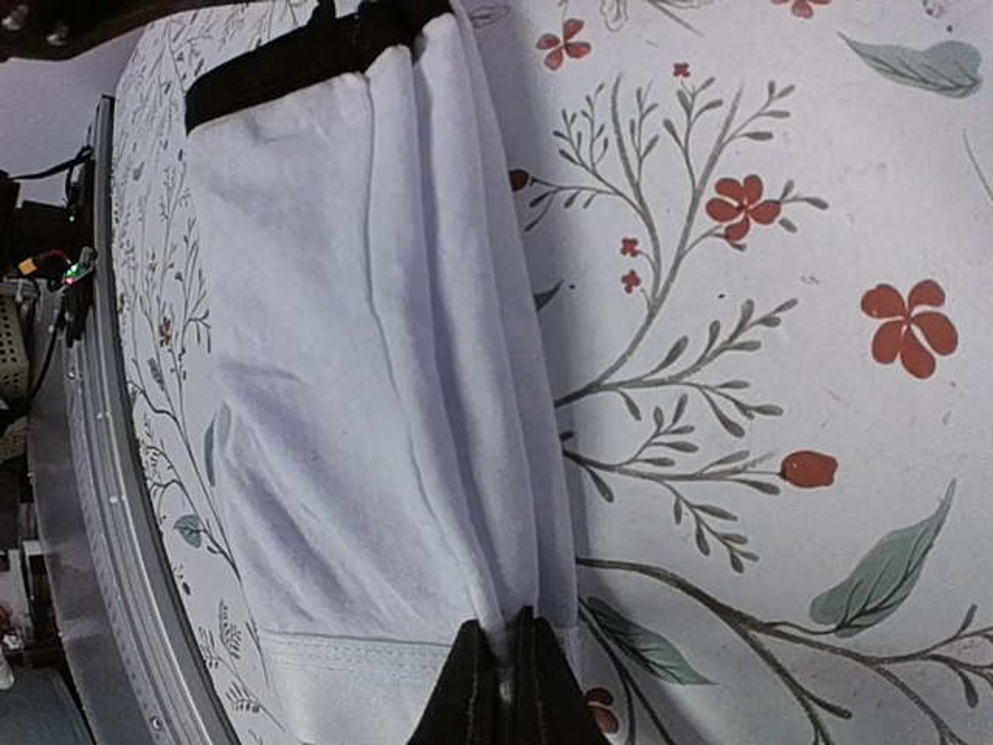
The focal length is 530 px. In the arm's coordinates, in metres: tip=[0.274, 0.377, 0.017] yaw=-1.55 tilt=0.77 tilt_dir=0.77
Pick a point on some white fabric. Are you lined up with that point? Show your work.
White fabric: at (359, 388)
Spot straight below the gripper: (534, 622)
Error right in the picture ≈ -0.028 m
Error up in the picture ≈ 0.050 m
Picture right, in the arm's axes = (cos(yaw), sin(yaw)) = (cos(-1.55), sin(-1.55)) = (0.021, -1.000)
Picture up, in the arm's axes = (-sin(yaw), cos(yaw)) = (1.000, 0.021)
Move = error right * picture right + error up * picture up = -0.028 * (0.021, -1.000) + 0.050 * (1.000, 0.021) = (0.049, 0.029) m
New position = tip + move = (0.274, 0.377) + (0.049, 0.029) = (0.323, 0.406) m
Distance to move = sqrt(0.049^2 + 0.029^2) = 0.057 m
Lined up (within 0.02 m)? 0.057 >= 0.02, so no
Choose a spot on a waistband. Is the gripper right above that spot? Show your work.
Waistband: at (312, 64)
Spot straight below the gripper: (534, 622)
Error right in the picture ≈ -0.040 m
Error up in the picture ≈ 0.130 m
Picture right, in the arm's axes = (cos(yaw), sin(yaw)) = (cos(-1.55), sin(-1.55)) = (0.021, -1.000)
Picture up, in the arm's axes = (-sin(yaw), cos(yaw)) = (1.000, 0.021)
Move = error right * picture right + error up * picture up = -0.040 * (0.021, -1.000) + 0.130 * (1.000, 0.021) = (0.129, 0.043) m
New position = tip + move = (0.274, 0.377) + (0.129, 0.043) = (0.403, 0.420) m
Distance to move = sqrt(0.129^2 + 0.043^2) = 0.136 m
Lined up (within 0.02 m)? 0.136 >= 0.02, so no
